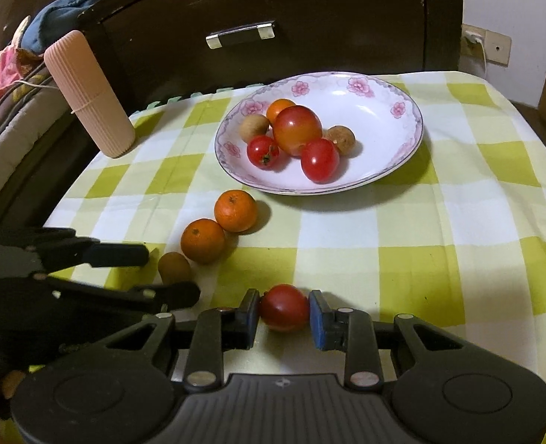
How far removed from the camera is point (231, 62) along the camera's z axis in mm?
338

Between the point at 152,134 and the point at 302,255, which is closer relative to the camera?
the point at 302,255

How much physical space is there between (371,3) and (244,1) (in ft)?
0.495

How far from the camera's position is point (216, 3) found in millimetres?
267

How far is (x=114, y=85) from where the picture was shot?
0.395 m

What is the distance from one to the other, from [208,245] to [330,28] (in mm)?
286

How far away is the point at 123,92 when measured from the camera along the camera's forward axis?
405 mm

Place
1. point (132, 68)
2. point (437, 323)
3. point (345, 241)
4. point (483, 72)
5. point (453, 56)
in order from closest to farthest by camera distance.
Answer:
point (437, 323) < point (345, 241) < point (453, 56) < point (132, 68) < point (483, 72)

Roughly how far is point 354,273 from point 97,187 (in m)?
0.322

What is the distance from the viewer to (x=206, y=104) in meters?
0.355

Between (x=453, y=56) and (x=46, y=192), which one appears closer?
(x=453, y=56)

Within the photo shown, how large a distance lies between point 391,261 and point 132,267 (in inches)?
8.16

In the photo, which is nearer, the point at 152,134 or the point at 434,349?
the point at 434,349

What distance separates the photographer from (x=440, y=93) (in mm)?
254

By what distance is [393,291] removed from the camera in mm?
159

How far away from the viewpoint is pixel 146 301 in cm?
12.9

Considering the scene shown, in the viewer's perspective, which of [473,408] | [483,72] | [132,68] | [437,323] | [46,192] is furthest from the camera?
[483,72]

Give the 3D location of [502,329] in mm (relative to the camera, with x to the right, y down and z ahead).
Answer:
(142, 65, 119)

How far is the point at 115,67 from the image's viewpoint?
0.365 meters

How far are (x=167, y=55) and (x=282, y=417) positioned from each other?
0.444m

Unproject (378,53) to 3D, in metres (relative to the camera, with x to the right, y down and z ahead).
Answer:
(0.128, -0.211, 0.281)

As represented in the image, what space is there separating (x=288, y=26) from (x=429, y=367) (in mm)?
359

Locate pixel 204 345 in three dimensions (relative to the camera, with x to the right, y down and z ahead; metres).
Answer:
(-0.020, 0.035, 0.072)
